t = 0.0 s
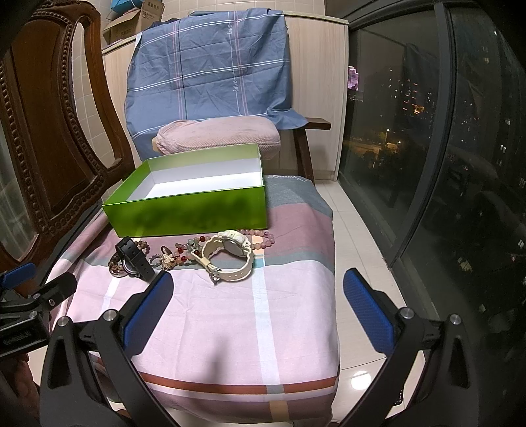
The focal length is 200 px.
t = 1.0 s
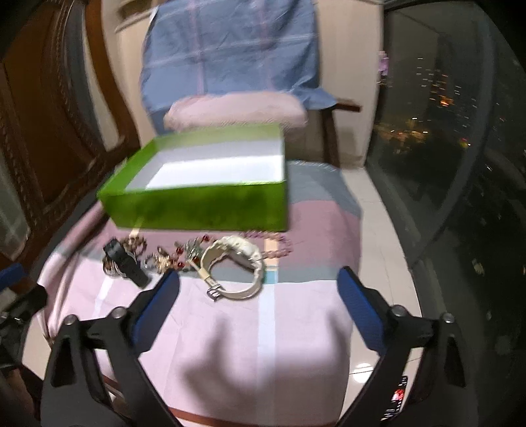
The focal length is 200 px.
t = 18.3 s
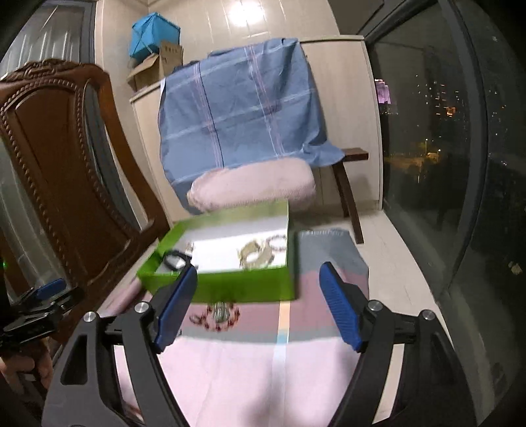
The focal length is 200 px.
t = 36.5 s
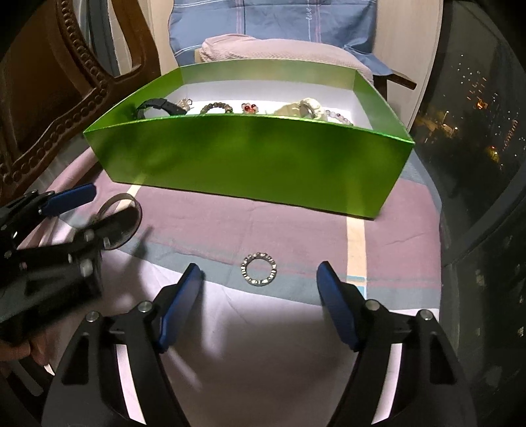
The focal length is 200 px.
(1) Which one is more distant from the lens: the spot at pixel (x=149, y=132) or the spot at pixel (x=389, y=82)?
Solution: The spot at pixel (x=389, y=82)
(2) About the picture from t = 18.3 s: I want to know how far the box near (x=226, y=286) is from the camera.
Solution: 27.6 cm
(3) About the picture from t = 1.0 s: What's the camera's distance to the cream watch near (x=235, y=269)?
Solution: 21.4 cm
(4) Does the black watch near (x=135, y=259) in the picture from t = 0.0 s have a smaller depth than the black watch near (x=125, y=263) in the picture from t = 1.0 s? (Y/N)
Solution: N
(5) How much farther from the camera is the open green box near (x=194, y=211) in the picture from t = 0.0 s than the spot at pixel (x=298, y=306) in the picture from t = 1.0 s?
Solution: 10.3 cm
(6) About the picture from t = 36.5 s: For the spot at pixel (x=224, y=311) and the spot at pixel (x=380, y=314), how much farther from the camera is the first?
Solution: 4.9 cm
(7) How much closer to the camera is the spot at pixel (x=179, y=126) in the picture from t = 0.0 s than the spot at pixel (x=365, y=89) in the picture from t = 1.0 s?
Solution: 21.0 cm
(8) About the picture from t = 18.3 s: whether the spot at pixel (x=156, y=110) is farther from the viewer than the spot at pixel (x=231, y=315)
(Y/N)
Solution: Y
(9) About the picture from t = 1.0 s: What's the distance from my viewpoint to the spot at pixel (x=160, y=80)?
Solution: 79.6 cm
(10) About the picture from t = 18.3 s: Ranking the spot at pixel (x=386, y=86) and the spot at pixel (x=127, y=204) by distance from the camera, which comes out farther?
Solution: The spot at pixel (x=127, y=204)
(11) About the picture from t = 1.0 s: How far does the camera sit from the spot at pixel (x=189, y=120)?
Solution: 43.6 cm
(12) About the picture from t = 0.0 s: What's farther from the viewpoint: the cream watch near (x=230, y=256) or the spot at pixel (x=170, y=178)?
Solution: The spot at pixel (x=170, y=178)
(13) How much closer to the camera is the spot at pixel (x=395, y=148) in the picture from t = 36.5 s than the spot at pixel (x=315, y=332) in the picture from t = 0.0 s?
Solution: 8.0 cm
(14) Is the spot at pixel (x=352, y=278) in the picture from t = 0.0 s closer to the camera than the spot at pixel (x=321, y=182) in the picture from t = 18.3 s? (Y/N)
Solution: Y
